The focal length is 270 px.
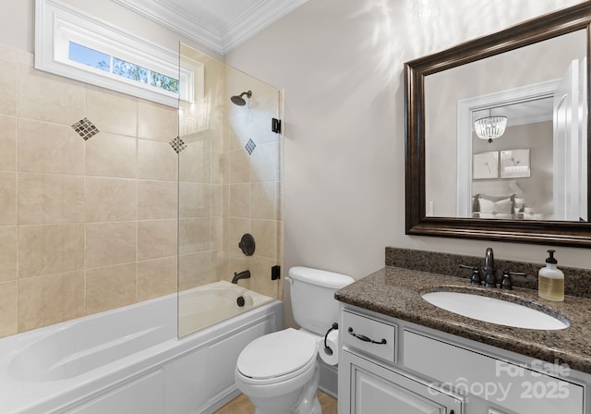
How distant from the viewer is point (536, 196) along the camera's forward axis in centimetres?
109

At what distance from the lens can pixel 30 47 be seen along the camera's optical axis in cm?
157

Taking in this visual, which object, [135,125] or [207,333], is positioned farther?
[135,125]

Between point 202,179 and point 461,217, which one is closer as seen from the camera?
point 461,217

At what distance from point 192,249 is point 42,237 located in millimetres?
906

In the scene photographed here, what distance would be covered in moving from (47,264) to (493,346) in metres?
2.26

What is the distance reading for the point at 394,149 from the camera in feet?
4.84

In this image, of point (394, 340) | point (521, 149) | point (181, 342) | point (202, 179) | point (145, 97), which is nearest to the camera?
point (394, 340)

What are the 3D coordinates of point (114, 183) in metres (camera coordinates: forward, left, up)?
(1.91, 1.29, 0.17)

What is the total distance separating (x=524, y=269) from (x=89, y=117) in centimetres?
256

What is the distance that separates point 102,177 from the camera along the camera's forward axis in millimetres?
1853

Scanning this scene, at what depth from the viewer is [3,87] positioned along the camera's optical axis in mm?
1484

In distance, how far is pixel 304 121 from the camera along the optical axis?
1.89 metres

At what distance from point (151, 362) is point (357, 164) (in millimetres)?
1523

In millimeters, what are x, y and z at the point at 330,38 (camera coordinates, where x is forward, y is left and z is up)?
(1750, -226, 1101)

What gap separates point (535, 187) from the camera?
1.10 m

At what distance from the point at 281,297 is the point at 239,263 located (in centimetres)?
43

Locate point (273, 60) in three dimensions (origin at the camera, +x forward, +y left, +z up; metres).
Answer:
(2.10, 0.17, 1.15)

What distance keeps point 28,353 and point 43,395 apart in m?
0.68

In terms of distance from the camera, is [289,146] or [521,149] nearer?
[521,149]

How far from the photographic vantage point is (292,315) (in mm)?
2033

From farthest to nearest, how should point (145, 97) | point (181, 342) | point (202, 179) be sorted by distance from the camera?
point (145, 97) → point (202, 179) → point (181, 342)

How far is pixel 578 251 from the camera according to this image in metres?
1.03
